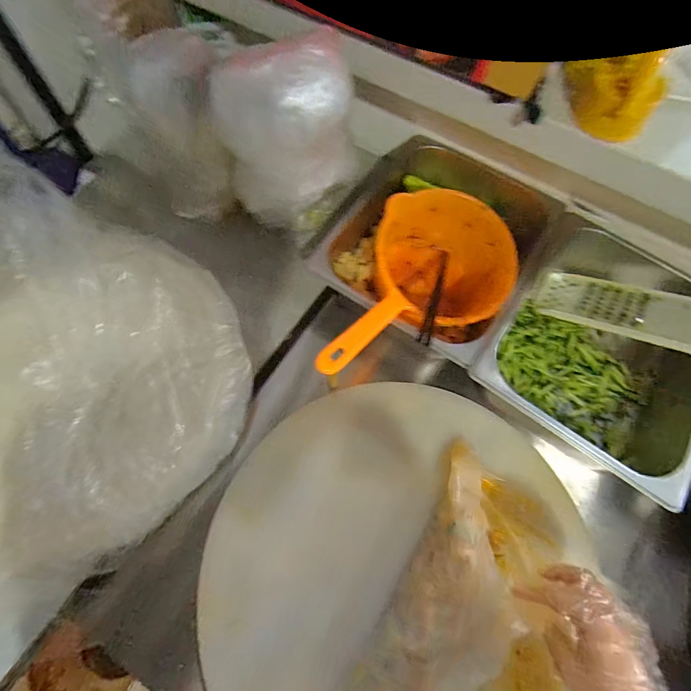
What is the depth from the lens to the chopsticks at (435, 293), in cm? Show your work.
Opposite edges: (446, 253), (422, 345)
Physical span across the view ≈ 12.8 cm
Span in pixels = √((446 − 422)² + (345 − 253)²) = 95 px
Focal length ≈ 370 px
Depth = focal length × physical span / span in pixels = 370 × 12.8 / 95 = 49.9 cm
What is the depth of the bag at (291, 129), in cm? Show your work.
Opposite edges: (297, 36), (297, 231)
Physical span across the view ≈ 26.4 cm
Span in pixels = 231 − 36 = 195 px
Depth = focal length × physical span / span in pixels = 370 × 26.4 / 195 = 50.1 cm
